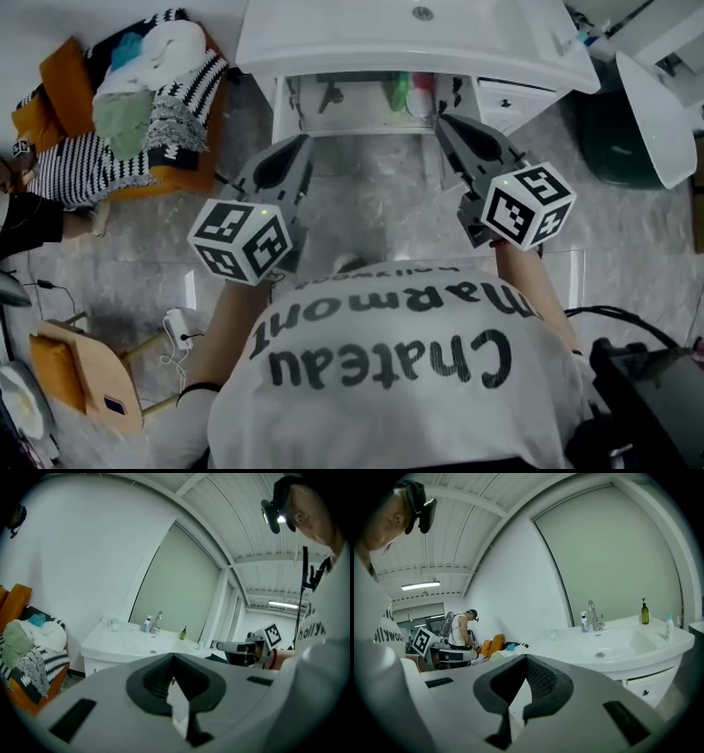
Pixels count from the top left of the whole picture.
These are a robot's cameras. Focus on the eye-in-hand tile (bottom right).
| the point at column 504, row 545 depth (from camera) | 1193 millimeters |
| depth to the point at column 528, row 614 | 1092 millimeters |
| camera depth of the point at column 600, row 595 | 675 millimeters |
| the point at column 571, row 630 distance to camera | 732 millimeters |
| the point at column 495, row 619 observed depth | 1700 millimeters |
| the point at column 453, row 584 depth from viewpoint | 2438 millimeters |
